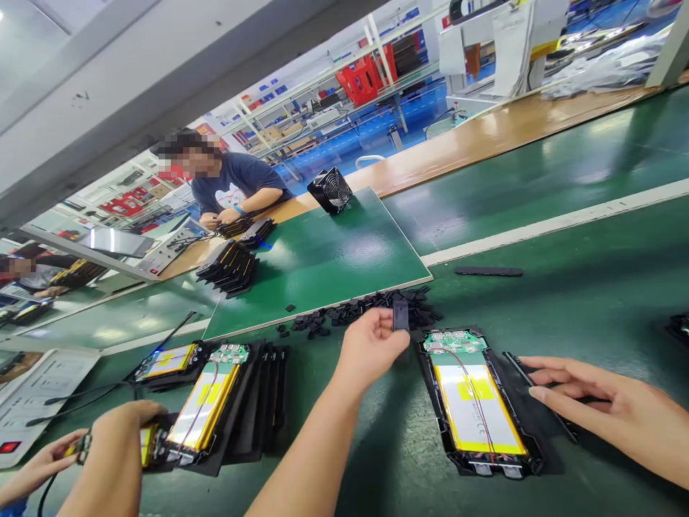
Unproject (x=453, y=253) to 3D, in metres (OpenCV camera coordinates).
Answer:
(0.230, -0.014, 0.472)

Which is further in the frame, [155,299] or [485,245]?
[155,299]

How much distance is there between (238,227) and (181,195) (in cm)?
346.1

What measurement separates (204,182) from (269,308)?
1119mm

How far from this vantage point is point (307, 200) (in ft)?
4.49

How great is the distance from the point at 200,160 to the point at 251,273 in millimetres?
1026

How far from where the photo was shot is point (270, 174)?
1.13 m

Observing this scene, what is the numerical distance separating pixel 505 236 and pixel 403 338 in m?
0.37

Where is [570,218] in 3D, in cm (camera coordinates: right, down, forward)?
(42.9, -10.2, 42.2)

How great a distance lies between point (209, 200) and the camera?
1.30 metres

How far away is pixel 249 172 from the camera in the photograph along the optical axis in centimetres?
113.1

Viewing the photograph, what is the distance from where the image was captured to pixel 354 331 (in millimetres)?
285

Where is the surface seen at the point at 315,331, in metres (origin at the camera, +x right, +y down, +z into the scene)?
(-0.060, 0.202, 0.474)

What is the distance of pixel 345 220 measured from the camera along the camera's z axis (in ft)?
2.75

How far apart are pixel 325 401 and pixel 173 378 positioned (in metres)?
0.45

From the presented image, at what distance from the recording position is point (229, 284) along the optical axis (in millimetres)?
664

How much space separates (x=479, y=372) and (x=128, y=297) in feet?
5.84

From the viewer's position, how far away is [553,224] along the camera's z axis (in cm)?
42.9

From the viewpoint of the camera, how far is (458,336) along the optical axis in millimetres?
318
